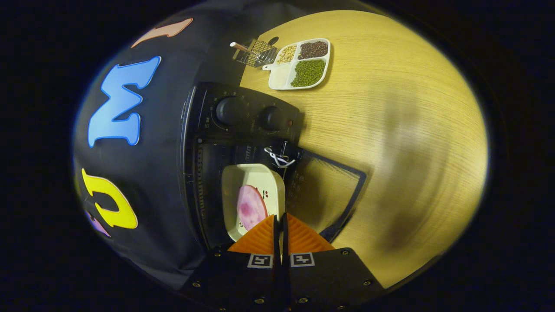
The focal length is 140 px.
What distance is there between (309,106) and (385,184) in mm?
193

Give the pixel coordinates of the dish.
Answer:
[253, 199]

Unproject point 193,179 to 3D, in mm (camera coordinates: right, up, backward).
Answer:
(-105, -29, -148)

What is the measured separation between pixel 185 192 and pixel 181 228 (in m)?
0.458

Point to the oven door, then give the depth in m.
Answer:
(329, 190), 0.185 m

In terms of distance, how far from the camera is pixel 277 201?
0.431 feet

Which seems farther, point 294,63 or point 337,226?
point 294,63

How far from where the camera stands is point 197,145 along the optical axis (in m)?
0.137

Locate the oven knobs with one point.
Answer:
(227,110)

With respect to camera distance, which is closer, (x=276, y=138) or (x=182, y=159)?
(x=182, y=159)

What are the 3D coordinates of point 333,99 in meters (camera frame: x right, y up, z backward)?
(0.090, 0.110, -0.194)

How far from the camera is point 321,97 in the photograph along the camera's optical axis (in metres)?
0.208

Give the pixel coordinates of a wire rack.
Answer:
(256, 54)

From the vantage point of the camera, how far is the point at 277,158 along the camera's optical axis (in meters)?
0.200

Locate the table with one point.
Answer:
(403,130)

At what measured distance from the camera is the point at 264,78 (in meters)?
0.319

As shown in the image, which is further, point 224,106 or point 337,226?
point 337,226

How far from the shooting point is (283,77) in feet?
0.812

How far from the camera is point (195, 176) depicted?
0.487ft

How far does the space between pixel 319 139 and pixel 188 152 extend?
0.645ft

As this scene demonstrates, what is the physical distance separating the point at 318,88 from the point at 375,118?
4.65 inches

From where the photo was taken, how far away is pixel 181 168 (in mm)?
136
